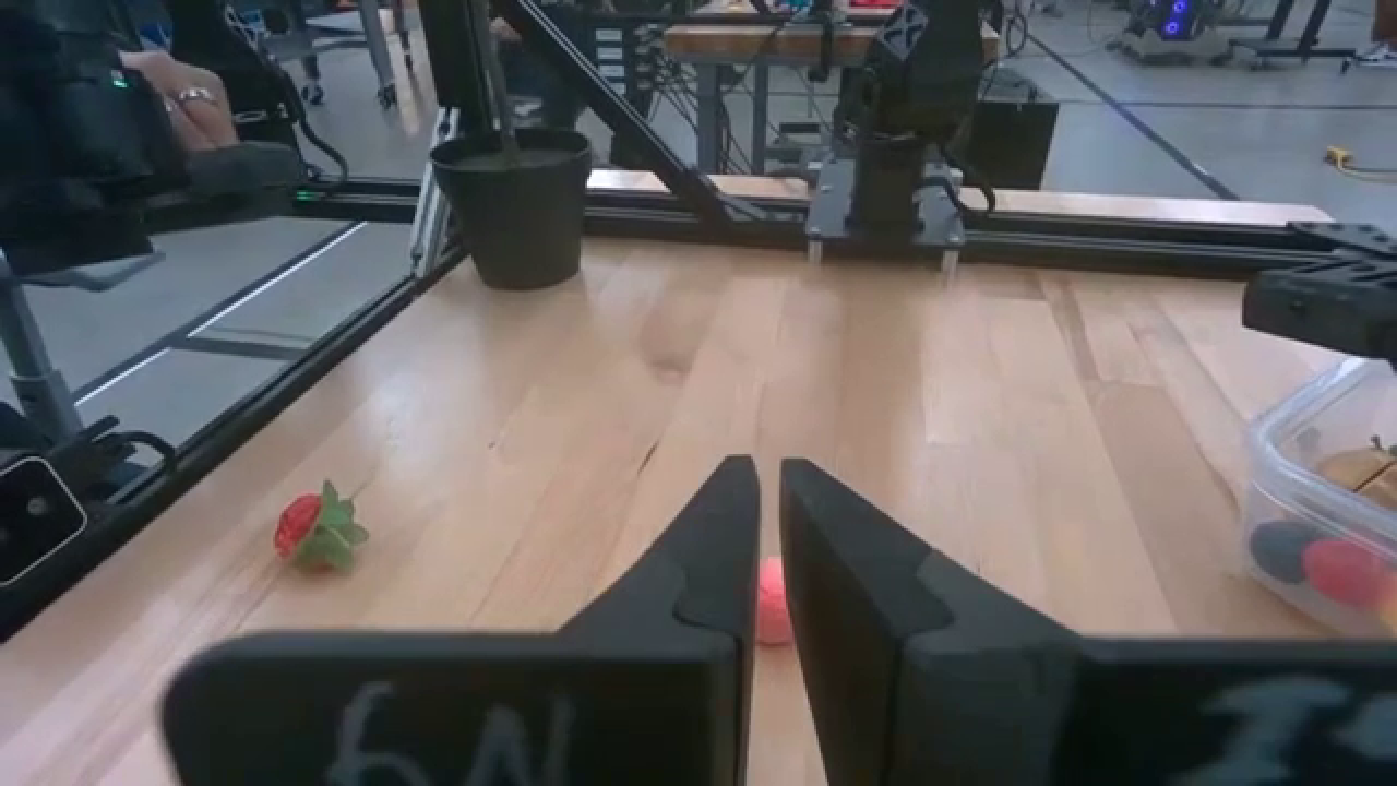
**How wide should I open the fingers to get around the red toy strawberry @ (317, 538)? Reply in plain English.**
Maybe 35 mm.

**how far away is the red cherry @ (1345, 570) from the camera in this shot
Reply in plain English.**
Approximately 261 mm.

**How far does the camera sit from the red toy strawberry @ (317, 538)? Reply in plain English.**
About 305 mm from the camera.

